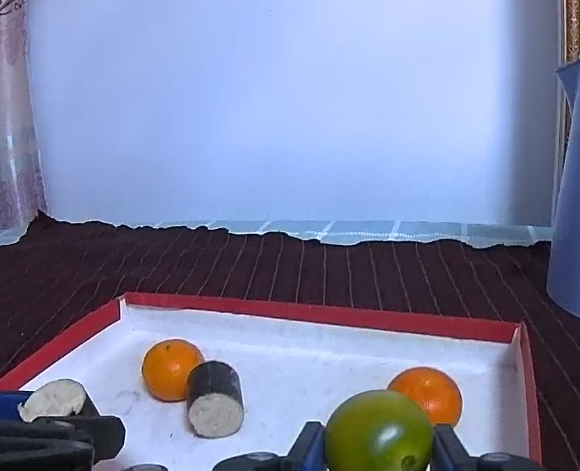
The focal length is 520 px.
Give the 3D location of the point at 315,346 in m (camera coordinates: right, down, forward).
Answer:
(0.018, 0.079, 0.367)

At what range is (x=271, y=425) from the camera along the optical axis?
0.958 ft

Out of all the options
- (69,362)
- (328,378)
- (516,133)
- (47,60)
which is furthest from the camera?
(47,60)

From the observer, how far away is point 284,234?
642 millimetres

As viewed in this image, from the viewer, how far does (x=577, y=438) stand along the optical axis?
24.4 centimetres

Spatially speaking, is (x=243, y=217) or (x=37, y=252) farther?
(x=243, y=217)

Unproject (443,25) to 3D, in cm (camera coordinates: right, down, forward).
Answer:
(24.4, -36.5, 80.5)

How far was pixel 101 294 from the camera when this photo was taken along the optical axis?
1.720 ft

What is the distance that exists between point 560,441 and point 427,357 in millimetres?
112

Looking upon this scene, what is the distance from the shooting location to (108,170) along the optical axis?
1.180m

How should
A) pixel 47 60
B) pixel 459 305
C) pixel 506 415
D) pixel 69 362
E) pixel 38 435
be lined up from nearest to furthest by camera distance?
pixel 38 435, pixel 506 415, pixel 69 362, pixel 459 305, pixel 47 60

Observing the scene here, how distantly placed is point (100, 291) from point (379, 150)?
0.566 metres

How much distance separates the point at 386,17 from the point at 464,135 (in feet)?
0.815

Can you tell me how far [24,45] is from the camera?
3.888 ft

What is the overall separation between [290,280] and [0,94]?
3.650 feet

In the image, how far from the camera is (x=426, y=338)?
33.6 centimetres

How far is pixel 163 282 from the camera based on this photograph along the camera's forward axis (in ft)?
1.789

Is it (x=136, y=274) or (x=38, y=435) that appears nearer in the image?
(x=38, y=435)

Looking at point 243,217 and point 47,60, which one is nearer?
point 243,217

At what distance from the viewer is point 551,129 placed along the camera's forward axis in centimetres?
77.6

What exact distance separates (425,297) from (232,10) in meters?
0.748

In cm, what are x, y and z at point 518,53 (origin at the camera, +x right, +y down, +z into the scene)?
(36.1, -31.4, 76.5)

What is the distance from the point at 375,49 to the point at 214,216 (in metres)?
0.473
